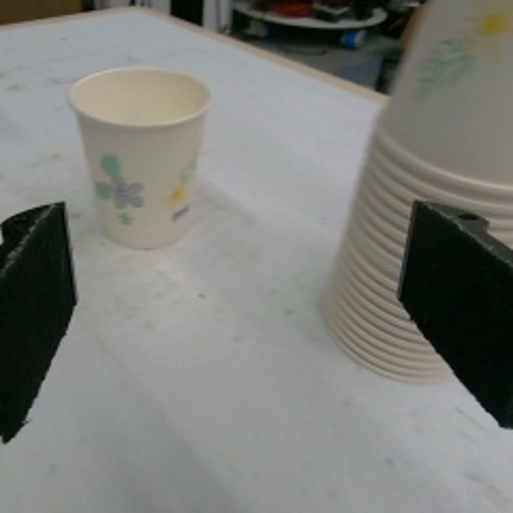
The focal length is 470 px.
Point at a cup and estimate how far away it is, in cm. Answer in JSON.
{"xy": [140, 105], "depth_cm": 26.6}
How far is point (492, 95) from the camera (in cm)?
13.3
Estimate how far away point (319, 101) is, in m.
0.44
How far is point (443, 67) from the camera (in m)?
0.14
